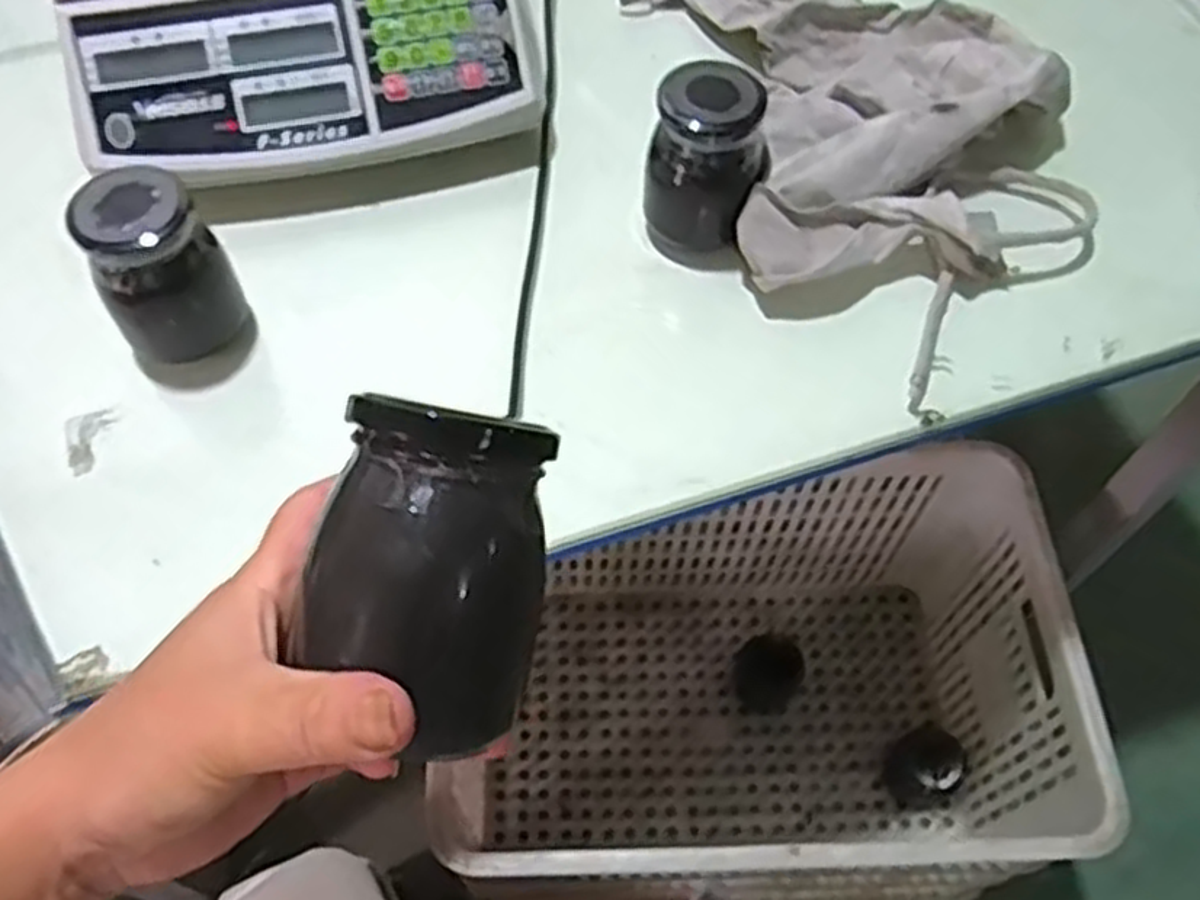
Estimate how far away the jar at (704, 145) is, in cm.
57.4
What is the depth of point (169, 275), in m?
0.491
